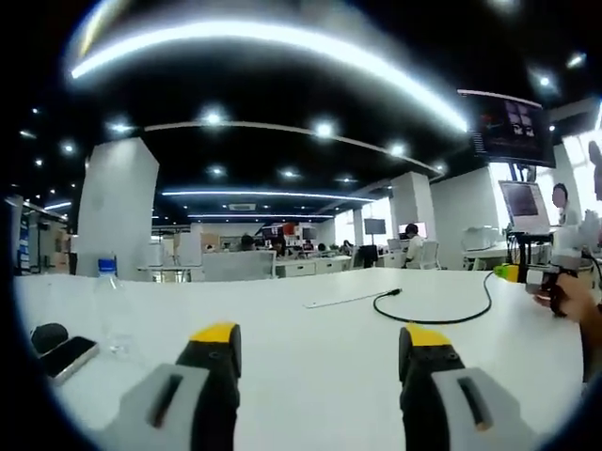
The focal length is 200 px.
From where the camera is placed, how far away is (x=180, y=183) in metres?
4.219

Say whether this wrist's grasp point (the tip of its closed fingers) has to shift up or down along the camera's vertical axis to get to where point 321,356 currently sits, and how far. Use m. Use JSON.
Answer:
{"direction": "down", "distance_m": 0.135}

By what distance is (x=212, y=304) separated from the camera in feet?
1.689

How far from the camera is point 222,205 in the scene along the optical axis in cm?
557.0

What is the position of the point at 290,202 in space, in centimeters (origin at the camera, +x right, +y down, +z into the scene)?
(-73.0, -86.3, 578.4)

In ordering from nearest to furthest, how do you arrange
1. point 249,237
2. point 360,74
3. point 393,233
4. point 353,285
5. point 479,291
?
point 479,291
point 353,285
point 360,74
point 249,237
point 393,233

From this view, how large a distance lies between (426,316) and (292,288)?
0.531 meters

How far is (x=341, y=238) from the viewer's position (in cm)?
622.5

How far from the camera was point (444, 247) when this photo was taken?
4.834 m

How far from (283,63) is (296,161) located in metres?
2.513

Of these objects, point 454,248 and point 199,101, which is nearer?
point 199,101

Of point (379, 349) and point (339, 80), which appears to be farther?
point (339, 80)

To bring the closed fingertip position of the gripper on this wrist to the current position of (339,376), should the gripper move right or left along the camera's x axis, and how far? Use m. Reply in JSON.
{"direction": "right", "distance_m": 0.033}

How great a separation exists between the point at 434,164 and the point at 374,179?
5.732ft

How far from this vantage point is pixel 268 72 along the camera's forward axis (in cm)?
176.9

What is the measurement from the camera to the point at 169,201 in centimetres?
489.6

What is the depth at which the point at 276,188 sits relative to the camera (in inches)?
213.98

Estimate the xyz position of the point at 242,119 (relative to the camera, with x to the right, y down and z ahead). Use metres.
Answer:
(-1.129, -1.737, 2.584)

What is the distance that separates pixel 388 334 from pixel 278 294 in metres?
0.447

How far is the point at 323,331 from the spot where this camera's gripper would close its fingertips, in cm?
26.5

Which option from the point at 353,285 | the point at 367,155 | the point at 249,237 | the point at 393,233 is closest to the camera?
the point at 353,285

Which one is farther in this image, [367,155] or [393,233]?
[393,233]

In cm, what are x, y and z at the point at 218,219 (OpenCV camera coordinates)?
(-287.0, -37.2, 544.0)

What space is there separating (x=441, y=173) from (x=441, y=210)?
1193 millimetres

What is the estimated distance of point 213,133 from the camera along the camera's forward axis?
2.789 metres

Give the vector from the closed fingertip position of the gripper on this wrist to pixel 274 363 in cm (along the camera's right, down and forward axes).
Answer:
(-5.6, 13.8, 11.2)

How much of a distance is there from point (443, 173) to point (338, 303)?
537.4cm
